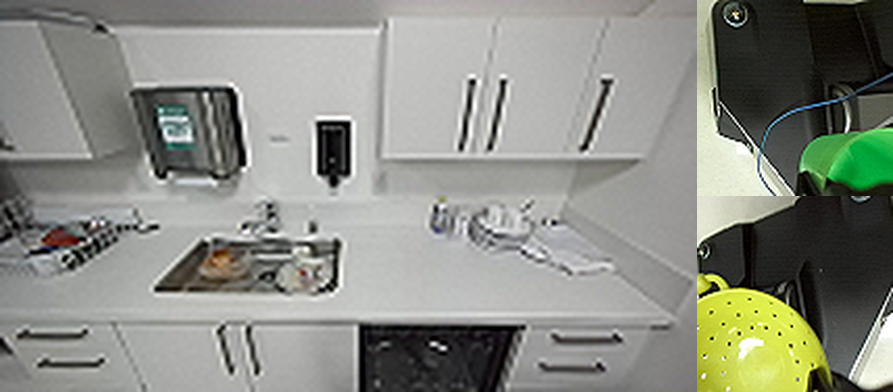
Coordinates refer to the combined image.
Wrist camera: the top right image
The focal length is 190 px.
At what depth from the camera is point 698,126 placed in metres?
0.653

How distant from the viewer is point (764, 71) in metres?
0.416

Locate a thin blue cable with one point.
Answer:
(810, 107)

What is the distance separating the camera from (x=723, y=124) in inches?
16.25

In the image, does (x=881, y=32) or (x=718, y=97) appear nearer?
(x=718, y=97)

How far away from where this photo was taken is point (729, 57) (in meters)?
0.402

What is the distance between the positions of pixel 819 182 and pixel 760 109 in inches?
11.15

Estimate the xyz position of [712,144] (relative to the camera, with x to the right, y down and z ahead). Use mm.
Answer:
(-301, 172, 665)

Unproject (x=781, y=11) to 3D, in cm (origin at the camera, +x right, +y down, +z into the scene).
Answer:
(-3.3, -20.7, 45.1)

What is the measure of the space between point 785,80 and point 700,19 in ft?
1.571

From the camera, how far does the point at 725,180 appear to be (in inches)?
26.47

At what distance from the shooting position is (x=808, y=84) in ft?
1.410

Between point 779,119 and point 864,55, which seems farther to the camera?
point 864,55

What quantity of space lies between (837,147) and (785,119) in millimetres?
266

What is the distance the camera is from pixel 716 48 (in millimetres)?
397

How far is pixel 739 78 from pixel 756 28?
0.410ft

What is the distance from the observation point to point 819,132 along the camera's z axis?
0.408 meters

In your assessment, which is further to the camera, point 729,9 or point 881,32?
point 881,32

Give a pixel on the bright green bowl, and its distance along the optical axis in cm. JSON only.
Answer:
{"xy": [875, 159], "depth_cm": 17.8}
